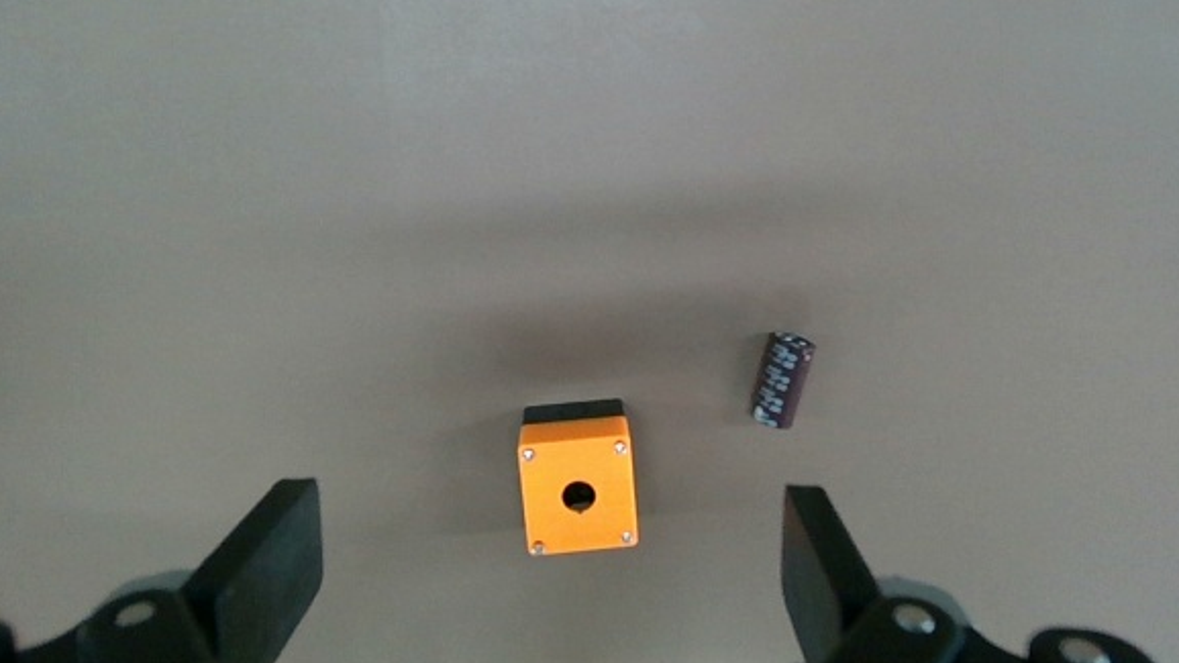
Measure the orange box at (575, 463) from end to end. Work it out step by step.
True size ≈ 9.4 cm
Opposite edges: (569, 405), (584, 549)
Size in pixels = sqrt((584 - 569)^2 + (549 - 405)^2) = 145 px
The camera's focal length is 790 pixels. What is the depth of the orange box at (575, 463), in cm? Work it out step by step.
Depth = focal length * true size / size in pixels = 790 * 9.4 / 145 = 51.2 cm
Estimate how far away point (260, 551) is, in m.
0.124
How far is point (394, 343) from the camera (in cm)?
55.0
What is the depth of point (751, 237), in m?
0.551
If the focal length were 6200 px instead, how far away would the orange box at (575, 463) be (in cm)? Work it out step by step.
Depth = focal length * true size / size in pixels = 6200 * 9.4 / 145 = 401.9 cm
